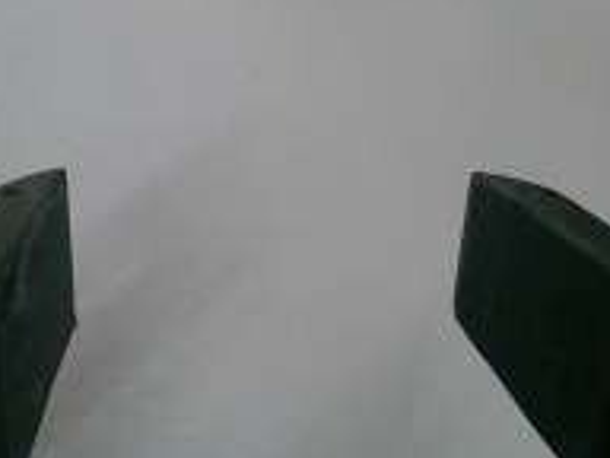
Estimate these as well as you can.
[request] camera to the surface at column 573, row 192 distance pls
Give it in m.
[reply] 0.22 m
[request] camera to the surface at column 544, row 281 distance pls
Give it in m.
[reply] 0.09 m
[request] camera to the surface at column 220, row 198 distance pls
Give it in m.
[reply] 0.16 m
